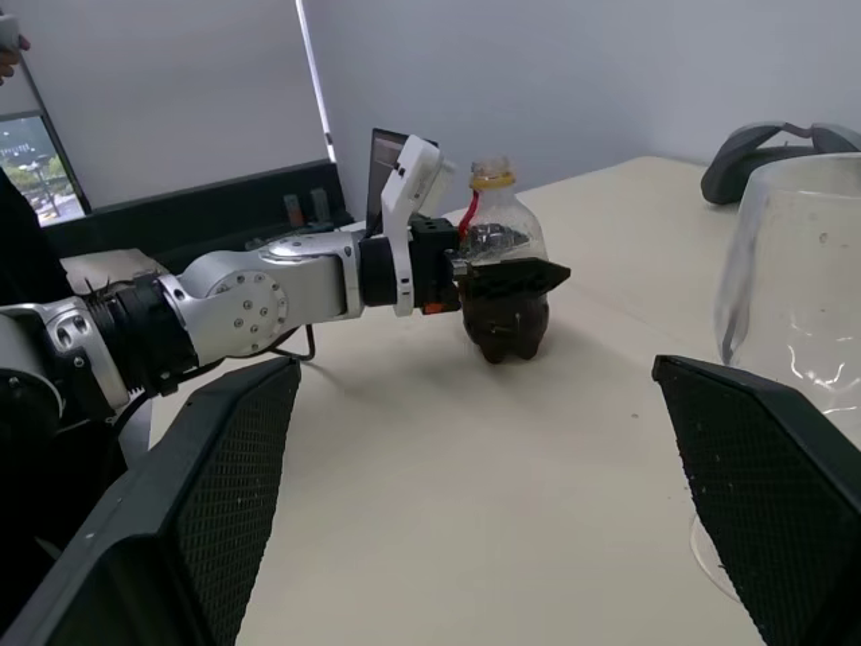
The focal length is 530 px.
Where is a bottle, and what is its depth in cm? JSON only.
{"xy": [501, 229], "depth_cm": 38.0}
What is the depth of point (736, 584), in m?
0.079
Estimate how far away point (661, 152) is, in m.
0.839
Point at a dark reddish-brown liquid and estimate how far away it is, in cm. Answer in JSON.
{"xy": [509, 326], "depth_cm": 39.6}
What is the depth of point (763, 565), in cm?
7.2
